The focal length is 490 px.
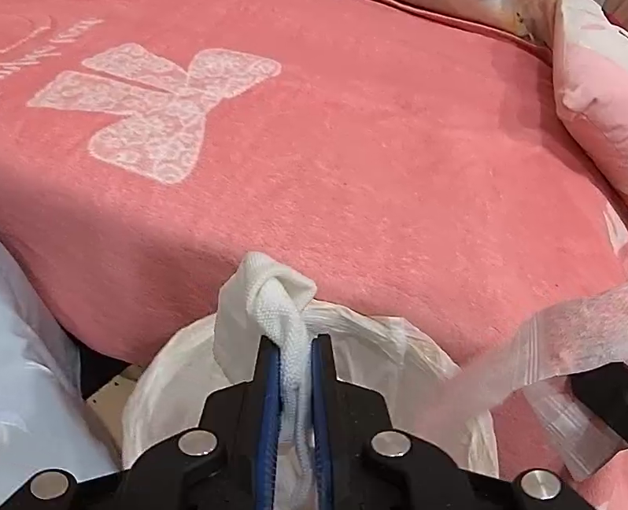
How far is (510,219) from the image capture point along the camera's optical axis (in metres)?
0.47

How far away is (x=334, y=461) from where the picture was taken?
0.08 metres

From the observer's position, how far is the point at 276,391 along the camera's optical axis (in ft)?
0.32

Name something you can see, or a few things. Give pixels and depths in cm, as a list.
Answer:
- white-lined trash bin (156,382): 30.6 cm
- white knit glove (266,299): 12.0 cm
- pink blanket (289,153): 46.6 cm
- bag (589,334): 13.2 cm

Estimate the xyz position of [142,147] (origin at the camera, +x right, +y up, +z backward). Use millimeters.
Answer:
(-158, 99, -421)

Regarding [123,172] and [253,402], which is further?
[123,172]

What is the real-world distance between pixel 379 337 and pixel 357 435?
29.6cm

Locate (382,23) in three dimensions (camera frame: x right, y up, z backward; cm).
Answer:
(11.8, 38.7, -74.1)

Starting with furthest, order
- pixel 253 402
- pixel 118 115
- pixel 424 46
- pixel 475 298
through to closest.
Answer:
pixel 424 46 → pixel 118 115 → pixel 475 298 → pixel 253 402

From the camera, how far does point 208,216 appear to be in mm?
390

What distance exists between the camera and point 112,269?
0.42 metres

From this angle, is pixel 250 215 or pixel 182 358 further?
pixel 250 215

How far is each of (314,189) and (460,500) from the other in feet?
1.27

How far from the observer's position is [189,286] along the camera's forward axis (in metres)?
0.41

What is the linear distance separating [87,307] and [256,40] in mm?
410

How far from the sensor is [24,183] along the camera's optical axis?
1.284ft

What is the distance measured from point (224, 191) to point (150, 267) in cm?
9.4

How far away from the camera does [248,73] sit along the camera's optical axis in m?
0.55
